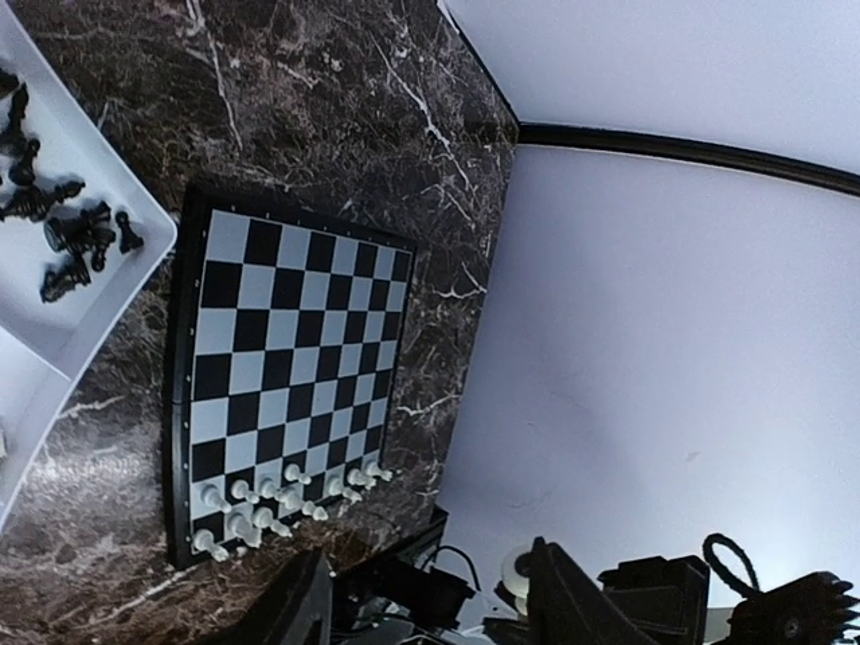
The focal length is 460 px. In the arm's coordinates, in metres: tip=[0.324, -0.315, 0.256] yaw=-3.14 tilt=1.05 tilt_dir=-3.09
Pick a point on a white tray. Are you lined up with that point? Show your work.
White tray: at (49, 341)
Spot straight below the gripper: (68, 358)
Gap right in the picture ≈ -0.004 m
Gap up in the picture ≈ 0.007 m
Picture right, in the arm's axes = (cos(yaw), sin(yaw)) = (cos(-3.14), sin(-3.14)) = (-1.000, -0.002)
Picture up, in the arm's axes = (-sin(yaw), cos(yaw)) = (0.002, -1.000)
Move = gap right × picture right + gap up × picture up = -0.004 × (-1.000, -0.002) + 0.007 × (0.002, -1.000) = (0.004, -0.007) m
Goal = tip + move = (0.324, -0.315) + (0.004, -0.007) = (0.328, -0.322) m
Length of the move = √(0.004² + (-0.007)²) = 0.008 m
Lined up (within 0.02 m)? 0.008 < 0.02, so yes
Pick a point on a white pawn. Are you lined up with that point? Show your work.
White pawn: at (204, 540)
Spot straight below the gripper: (68, 358)
Gap right in the picture ≈ 0.046 m
Gap up in the picture ≈ -0.172 m
Picture right, in the arm's axes = (cos(yaw), sin(yaw)) = (cos(-3.14), sin(-3.14)) = (-1.000, -0.002)
Picture up, in the arm's axes = (-sin(yaw), cos(yaw)) = (0.002, -1.000)
Move = gap right × picture right + gap up × picture up = 0.046 × (-1.000, -0.002) + (-0.172) × (0.002, -1.000) = (-0.046, 0.172) m
Goal = tip + move = (0.324, -0.315) + (-0.046, 0.172) = (0.278, -0.143) m
Length of the move = √((-0.046)² + 0.172²) = 0.178 m
Lined up (within 0.02 m)? 0.178 ≥ 0.02, so no
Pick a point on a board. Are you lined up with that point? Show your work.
Board: at (288, 298)
Spot straight below the gripper: (68, 358)
Gap right in the picture ≈ 0.176 m
Gap up in the picture ≈ -0.021 m (measured in the arm's xy plane; from this camera angle, the point appears above the landing spot)
Picture right, in the arm's axes = (cos(yaw), sin(yaw)) = (cos(-3.14), sin(-3.14)) = (-1.000, -0.002)
Picture up, in the arm's axes = (-sin(yaw), cos(yaw)) = (0.002, -1.000)
Move = gap right × picture right + gap up × picture up = 0.176 × (-1.000, -0.002) + (-0.021) × (0.002, -1.000) = (-0.176, 0.021) m
Goal = tip + move = (0.324, -0.315) + (-0.176, 0.021) = (0.148, -0.294) m
Length of the move = √((-0.176)² + 0.021²) = 0.177 m
Lined up (within 0.02 m)? 0.177 ≥ 0.02, so no
